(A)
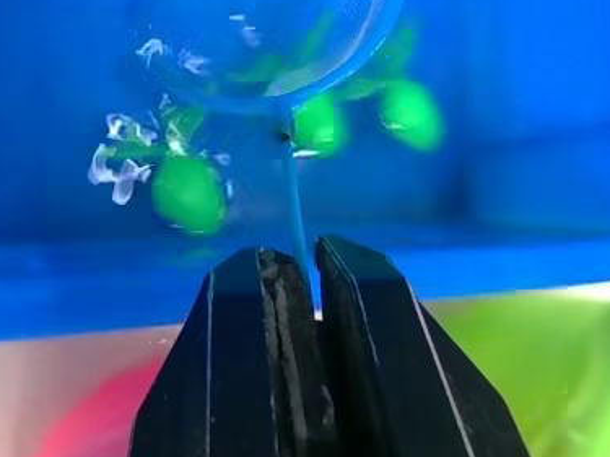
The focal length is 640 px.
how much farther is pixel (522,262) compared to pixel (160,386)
0.097 meters
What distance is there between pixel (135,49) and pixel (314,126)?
0.055 meters
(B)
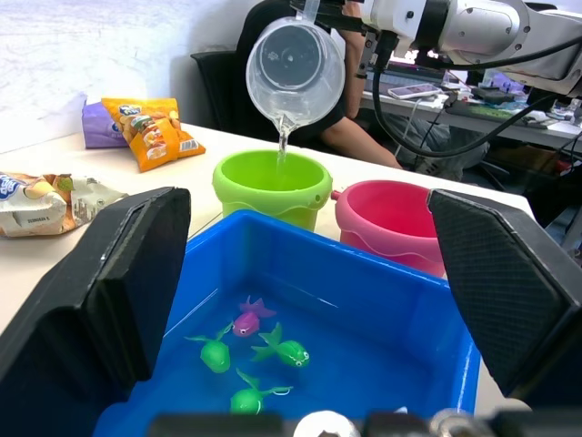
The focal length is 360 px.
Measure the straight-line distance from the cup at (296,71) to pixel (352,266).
0.194 meters
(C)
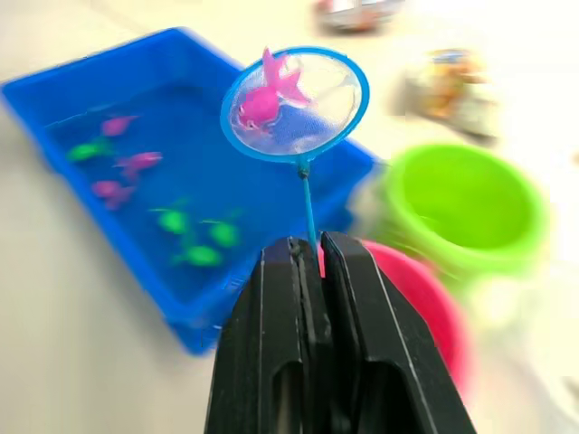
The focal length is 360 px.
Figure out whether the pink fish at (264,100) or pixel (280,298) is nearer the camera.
pixel (280,298)
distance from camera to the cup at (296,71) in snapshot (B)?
0.339 meters
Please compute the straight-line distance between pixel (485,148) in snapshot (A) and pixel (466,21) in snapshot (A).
0.044 meters
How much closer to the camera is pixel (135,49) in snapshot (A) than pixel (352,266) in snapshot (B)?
0.090 meters
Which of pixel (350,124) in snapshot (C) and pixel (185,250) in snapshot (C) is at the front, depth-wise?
pixel (350,124) in snapshot (C)
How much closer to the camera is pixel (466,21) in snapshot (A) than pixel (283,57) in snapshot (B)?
0.115 meters
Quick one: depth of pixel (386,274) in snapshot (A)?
0.078 meters
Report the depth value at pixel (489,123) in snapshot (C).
0.422 meters
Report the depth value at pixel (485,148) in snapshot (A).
0.223 meters
